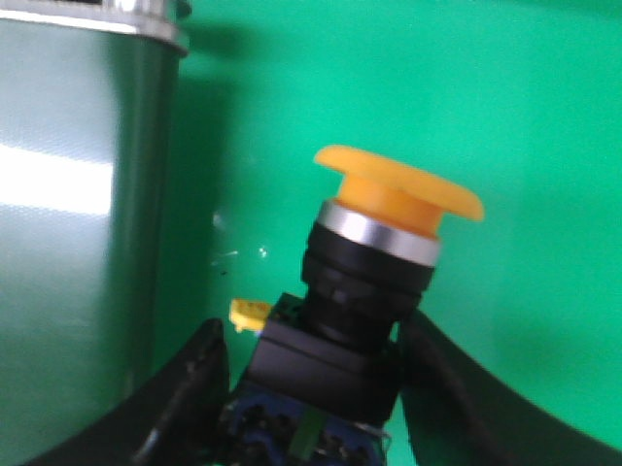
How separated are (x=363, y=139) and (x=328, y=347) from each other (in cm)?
12.3

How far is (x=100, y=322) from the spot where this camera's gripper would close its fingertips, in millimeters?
60

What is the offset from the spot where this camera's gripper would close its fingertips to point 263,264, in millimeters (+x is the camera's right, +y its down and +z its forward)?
(-21, -14, 80)

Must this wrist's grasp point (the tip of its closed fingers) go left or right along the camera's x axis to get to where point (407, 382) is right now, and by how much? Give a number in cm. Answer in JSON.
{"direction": "right", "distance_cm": 1.9}

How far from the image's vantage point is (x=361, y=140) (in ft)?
0.66

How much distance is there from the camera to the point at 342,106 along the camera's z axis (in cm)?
20.0

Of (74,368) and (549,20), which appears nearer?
(74,368)

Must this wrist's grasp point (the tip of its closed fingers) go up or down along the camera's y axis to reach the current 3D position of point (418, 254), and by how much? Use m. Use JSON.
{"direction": "up", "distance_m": 0.025}

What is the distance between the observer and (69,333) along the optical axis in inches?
5.00

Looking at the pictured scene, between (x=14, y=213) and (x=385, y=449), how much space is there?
11.1 centimetres

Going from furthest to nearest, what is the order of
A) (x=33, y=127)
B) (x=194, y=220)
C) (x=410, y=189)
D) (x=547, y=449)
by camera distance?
(x=194, y=220) → (x=33, y=127) → (x=410, y=189) → (x=547, y=449)

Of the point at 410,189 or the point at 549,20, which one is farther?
the point at 549,20

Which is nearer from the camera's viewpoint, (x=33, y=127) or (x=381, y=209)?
(x=381, y=209)

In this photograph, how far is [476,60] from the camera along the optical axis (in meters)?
0.21

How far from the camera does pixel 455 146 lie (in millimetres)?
207

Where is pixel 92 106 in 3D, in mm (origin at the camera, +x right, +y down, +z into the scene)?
(-56, -30, 126)

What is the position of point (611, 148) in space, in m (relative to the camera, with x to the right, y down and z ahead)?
(0.136, -0.033, 0.216)

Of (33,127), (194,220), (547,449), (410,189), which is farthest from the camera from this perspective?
(194,220)

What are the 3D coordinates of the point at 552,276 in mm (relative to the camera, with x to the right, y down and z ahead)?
(109, 24, 215)

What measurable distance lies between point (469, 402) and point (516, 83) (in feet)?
0.56

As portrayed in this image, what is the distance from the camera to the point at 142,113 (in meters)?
0.13

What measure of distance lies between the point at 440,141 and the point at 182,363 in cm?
15.2

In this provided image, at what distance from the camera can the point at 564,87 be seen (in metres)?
0.21

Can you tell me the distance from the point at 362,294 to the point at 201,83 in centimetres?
12.7

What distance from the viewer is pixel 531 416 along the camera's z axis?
0.240 ft

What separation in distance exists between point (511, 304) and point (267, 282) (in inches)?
4.28

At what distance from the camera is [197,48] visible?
18.9 centimetres
